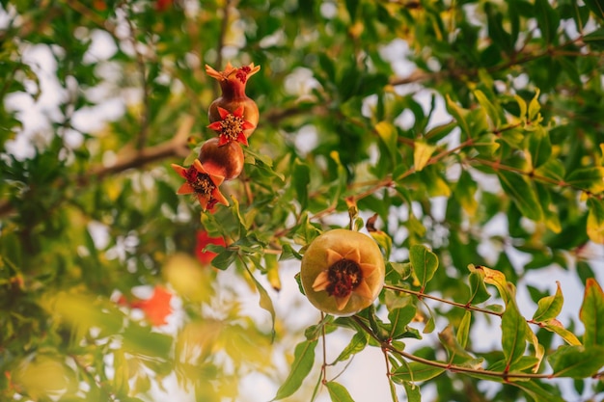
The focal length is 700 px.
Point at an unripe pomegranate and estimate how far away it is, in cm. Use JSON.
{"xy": [343, 272], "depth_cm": 46.8}
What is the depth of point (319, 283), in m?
0.466
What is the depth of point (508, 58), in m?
0.770
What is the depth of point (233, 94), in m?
0.525
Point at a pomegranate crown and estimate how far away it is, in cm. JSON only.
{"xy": [233, 72], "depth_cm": 52.4}
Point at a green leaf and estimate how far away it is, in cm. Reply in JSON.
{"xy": [264, 300], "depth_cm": 53.3}
